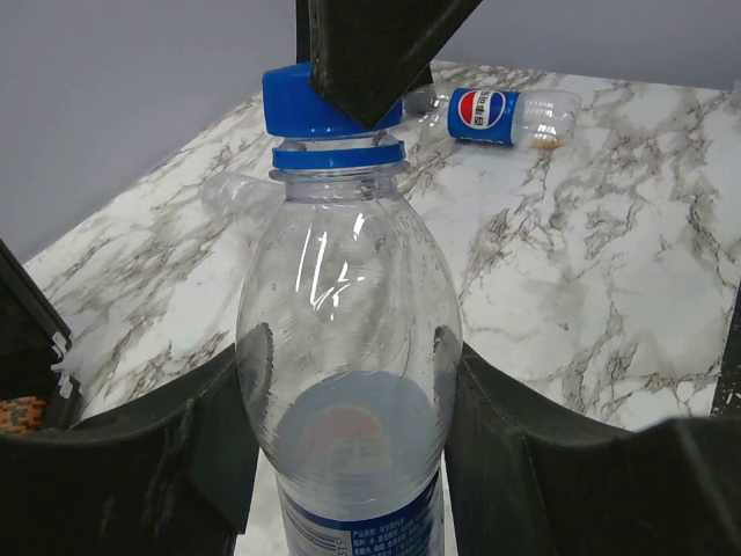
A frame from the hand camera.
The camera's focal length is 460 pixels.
In a horizontally flipped copy of this photo, which side would the blue cap @ (296, 112) be on compared with the bottle @ (528, 118), left or right?
Right.
When the bottle @ (528, 118) is pulled away from the blue cap @ (296, 112), which side of the bottle @ (528, 118) goes first, left or right?
Right.
